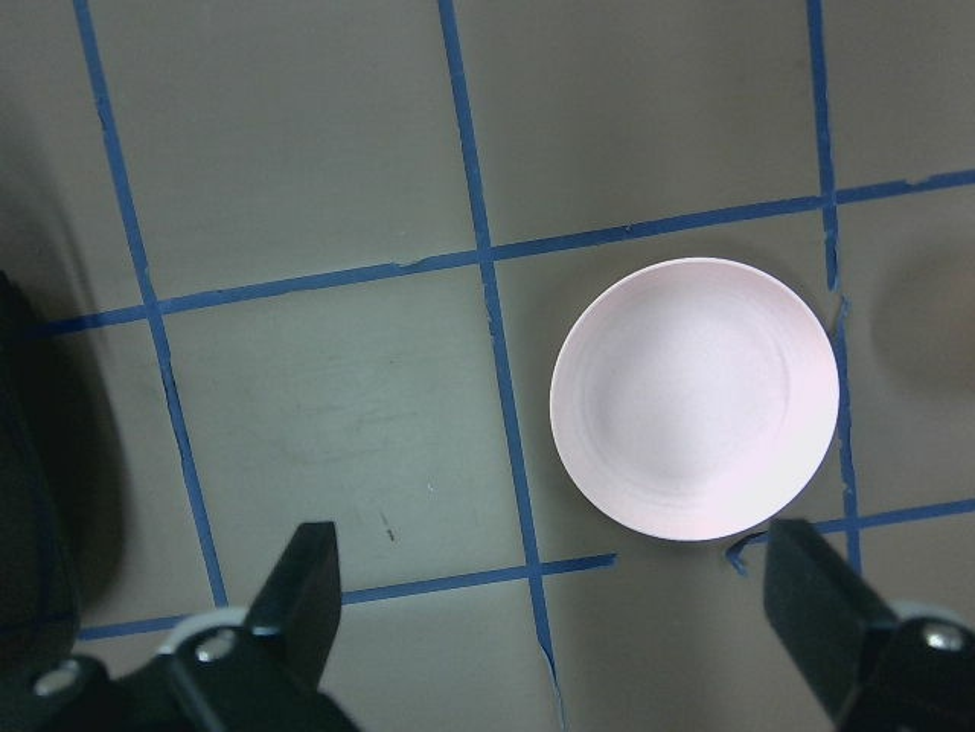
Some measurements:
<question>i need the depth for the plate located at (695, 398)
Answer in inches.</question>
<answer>19.9 in</answer>
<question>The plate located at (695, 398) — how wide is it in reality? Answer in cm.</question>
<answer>19.6 cm</answer>
